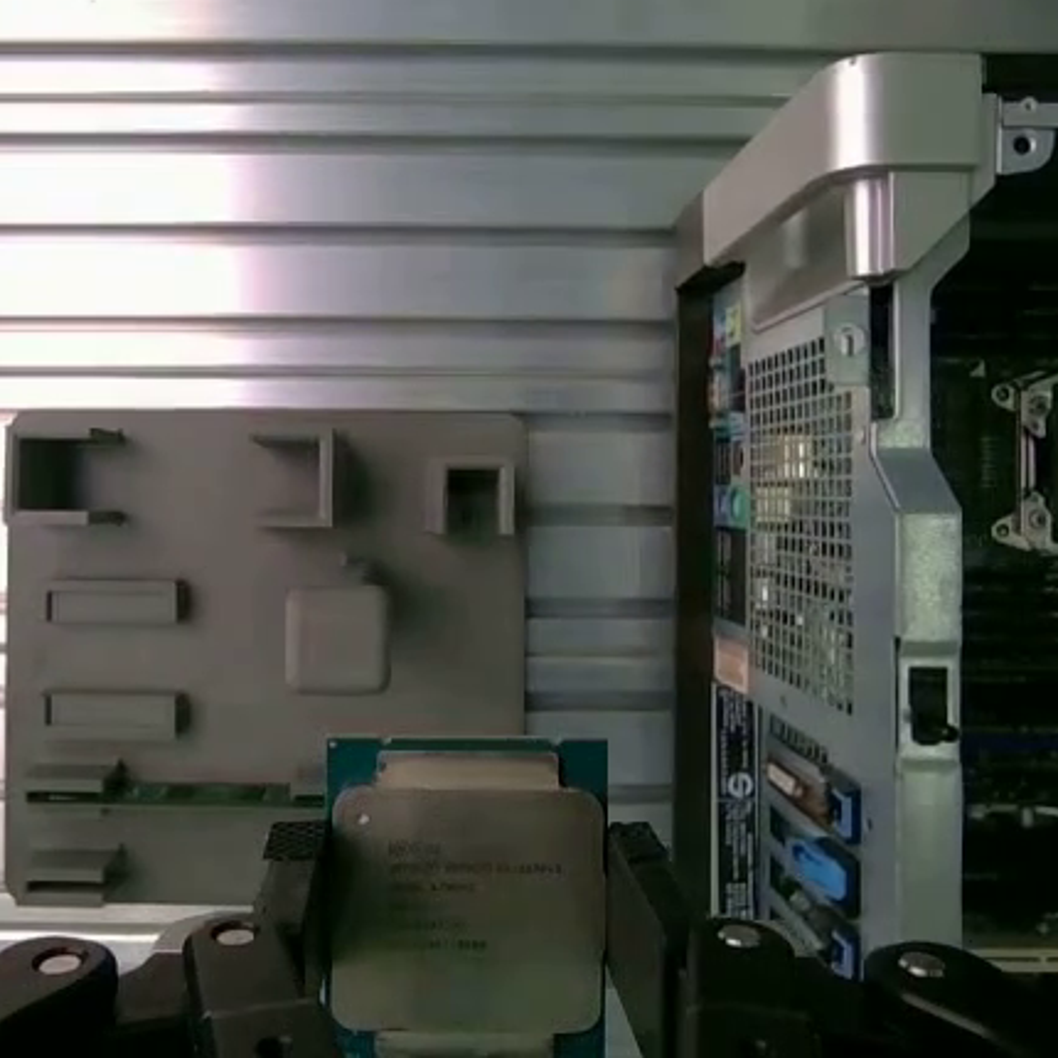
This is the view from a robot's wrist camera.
Ranking the square seat @ (333, 633) and the grey fixture block @ (262, 613) by depth, the farther comes out as the grey fixture block.
For the square seat @ (333, 633), the width is 1.1 in.
The square seat @ (333, 633) lies at a distance from the cpu @ (456, 901) of about 4.9 in.
